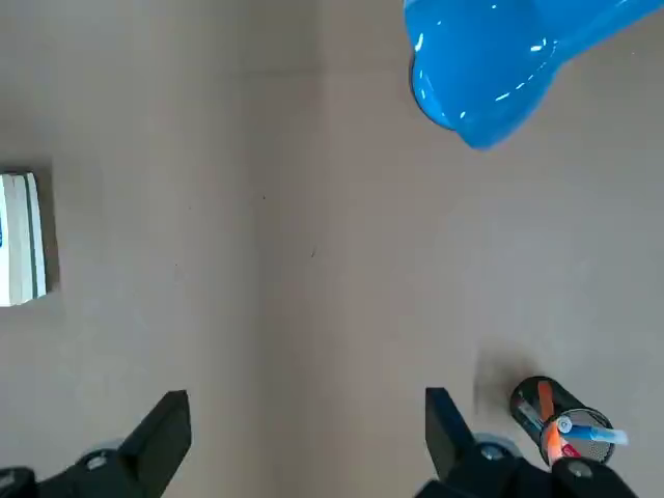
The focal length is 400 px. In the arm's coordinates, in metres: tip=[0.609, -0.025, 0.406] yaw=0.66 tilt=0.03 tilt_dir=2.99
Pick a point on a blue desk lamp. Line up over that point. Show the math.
Blue desk lamp: at (488, 57)
Going straight down, the gripper lands at: (334, 263)
Error right in the picture ≈ 0.095 m
Error up in the picture ≈ 0.154 m
Picture right, in the arm's axes = (cos(yaw), sin(yaw)) = (cos(0.66), sin(0.66)) = (0.790, 0.613)
Picture up, in the arm's axes = (-sin(yaw), cos(yaw)) = (-0.613, 0.790)
Move = error right × picture right + error up × picture up = 0.095 × (0.790, 0.613) + 0.154 × (-0.613, 0.790) = (-0.019, 0.180) m
Goal = tip + move = (0.609, -0.025) + (-0.019, 0.180) = (0.590, 0.155) m
Length of the move = √((-0.019)² + 0.180²) = 0.181 m
Lined up before moving (within 0.02 m)? 0.181 ≥ 0.02, so no
